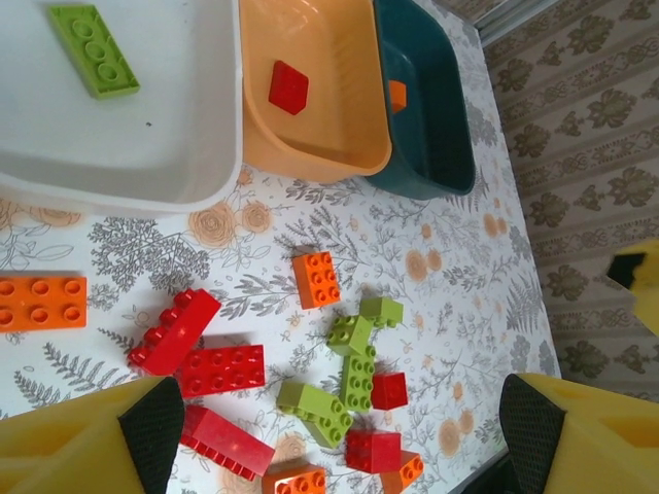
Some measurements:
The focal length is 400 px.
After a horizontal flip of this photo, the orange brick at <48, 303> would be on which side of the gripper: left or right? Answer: right
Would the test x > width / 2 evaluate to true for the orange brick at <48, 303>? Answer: no
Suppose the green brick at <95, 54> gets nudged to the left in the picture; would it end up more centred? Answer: no
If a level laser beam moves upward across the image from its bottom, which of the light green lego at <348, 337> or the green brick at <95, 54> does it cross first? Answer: the light green lego
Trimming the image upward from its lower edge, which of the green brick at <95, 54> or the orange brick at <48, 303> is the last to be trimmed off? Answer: the green brick
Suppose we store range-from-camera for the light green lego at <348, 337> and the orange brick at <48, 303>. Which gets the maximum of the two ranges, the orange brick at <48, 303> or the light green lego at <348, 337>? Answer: the light green lego
